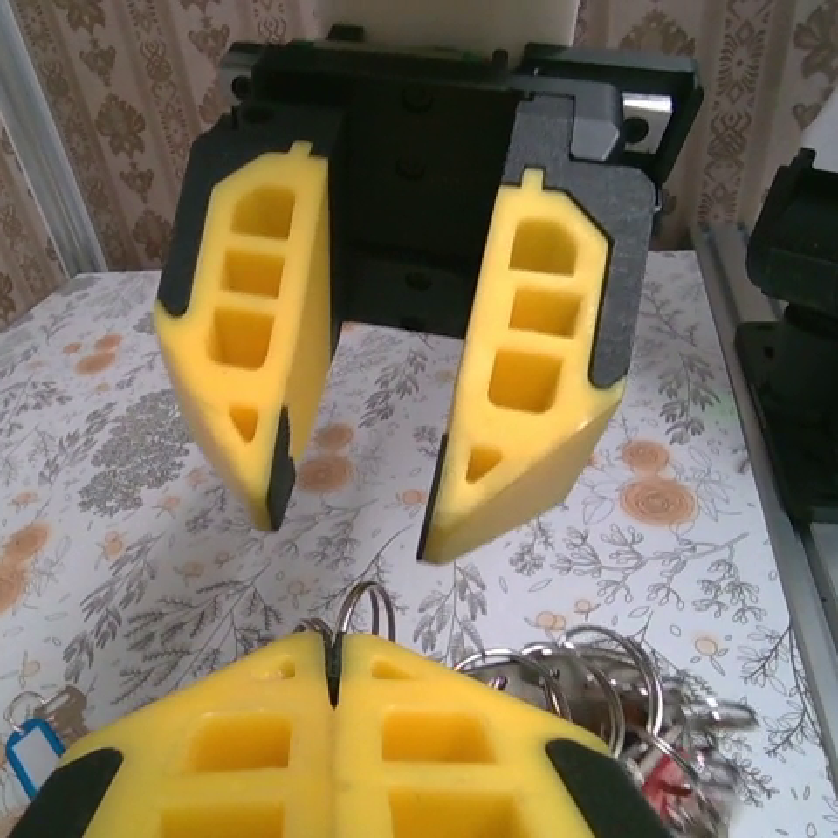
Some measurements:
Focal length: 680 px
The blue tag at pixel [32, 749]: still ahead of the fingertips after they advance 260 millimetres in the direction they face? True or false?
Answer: False.
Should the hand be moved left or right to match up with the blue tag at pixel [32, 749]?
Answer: From what I can see, left.
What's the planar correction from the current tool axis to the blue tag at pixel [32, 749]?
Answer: Move 139 millimetres left and 209 millimetres down.
